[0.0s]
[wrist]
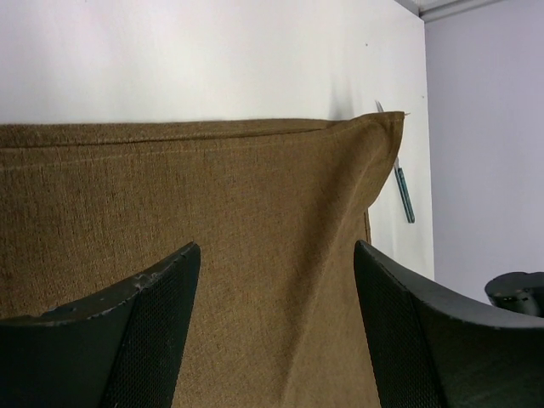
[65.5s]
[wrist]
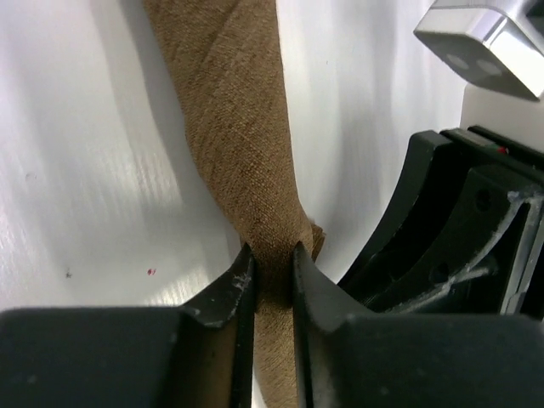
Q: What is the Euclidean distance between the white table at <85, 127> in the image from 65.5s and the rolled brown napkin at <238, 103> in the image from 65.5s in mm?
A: Approximately 53 mm.
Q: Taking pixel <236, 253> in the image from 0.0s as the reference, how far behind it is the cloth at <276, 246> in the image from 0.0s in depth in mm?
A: 37 mm, approximately.
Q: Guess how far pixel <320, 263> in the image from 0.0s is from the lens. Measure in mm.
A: The depth is 317 mm.
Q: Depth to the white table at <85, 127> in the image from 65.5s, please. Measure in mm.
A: Its depth is about 112 mm.
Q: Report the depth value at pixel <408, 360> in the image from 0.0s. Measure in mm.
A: Maybe 87 mm.
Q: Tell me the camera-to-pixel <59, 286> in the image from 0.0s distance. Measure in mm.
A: About 154 mm from the camera.
